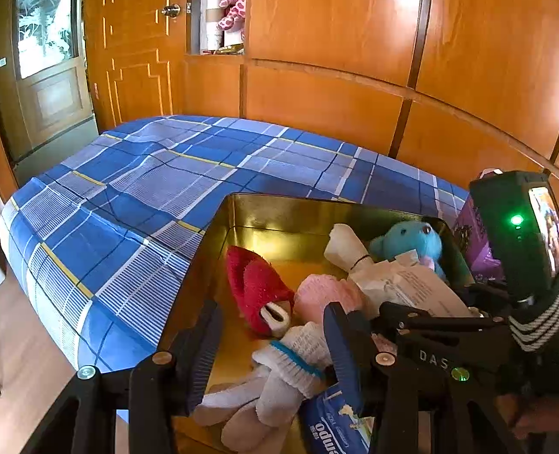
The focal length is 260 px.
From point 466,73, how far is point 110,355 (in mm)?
706

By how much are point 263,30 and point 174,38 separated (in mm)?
762

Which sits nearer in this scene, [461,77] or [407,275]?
[407,275]

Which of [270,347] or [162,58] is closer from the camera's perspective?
[270,347]

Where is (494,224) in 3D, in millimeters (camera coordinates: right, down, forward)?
(96, -2, 89)

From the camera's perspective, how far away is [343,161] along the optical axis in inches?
19.16

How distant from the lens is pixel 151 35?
3.078 feet

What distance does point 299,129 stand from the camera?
1.997ft

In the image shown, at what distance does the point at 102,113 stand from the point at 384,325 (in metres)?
1.977

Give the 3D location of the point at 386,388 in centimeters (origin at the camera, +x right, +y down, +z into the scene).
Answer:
(3.2, 4.6, 6.2)

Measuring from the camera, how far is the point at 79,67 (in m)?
2.069

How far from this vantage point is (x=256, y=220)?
0.321 m

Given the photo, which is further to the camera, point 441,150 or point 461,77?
point 441,150

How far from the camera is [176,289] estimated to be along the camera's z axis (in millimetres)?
251

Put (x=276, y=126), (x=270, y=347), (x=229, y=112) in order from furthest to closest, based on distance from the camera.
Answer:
(x=229, y=112), (x=276, y=126), (x=270, y=347)

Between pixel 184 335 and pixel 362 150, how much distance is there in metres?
0.531

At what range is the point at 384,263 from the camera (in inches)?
9.08

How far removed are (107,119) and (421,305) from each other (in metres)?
1.939

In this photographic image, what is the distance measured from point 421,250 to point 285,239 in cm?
15.8

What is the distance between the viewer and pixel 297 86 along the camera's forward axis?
0.542 m

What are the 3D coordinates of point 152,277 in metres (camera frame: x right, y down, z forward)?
(-0.137, 0.054, 0.257)

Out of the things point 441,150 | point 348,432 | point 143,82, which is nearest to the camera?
point 348,432

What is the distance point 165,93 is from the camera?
112.5 centimetres
